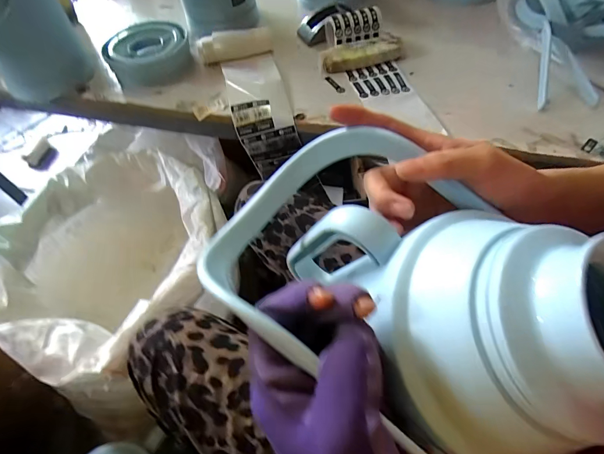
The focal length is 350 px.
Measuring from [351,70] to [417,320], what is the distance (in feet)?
1.78

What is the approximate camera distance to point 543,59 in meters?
0.56

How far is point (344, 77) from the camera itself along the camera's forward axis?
614mm

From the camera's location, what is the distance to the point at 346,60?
2.018 feet

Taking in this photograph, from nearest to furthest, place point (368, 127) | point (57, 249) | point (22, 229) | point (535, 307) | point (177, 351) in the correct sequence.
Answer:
1. point (535, 307)
2. point (368, 127)
3. point (177, 351)
4. point (22, 229)
5. point (57, 249)

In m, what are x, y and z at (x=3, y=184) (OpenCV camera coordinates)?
(-0.855, -0.122, 1.002)

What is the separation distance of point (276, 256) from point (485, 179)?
32.3 centimetres

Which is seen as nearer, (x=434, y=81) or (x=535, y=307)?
(x=535, y=307)

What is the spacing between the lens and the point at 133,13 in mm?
1029

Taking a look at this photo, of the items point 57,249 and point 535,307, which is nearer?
point 535,307

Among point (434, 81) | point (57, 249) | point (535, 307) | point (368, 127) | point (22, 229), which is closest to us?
point (535, 307)

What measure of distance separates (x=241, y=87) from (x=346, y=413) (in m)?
0.58

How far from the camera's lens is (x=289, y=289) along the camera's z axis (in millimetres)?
191

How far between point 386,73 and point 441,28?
186mm

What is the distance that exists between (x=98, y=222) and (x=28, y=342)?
0.29 metres

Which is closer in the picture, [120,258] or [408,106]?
[408,106]

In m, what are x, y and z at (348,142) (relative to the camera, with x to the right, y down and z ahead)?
(0.036, -0.066, 0.273)

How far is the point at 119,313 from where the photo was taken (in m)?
0.65

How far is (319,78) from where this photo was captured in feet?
2.03

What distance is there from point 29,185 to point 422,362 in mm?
1714

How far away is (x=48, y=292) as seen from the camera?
0.64m

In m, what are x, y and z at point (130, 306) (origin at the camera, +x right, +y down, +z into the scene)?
(-0.320, 0.147, 0.651)

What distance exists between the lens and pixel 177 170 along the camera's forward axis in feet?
2.06
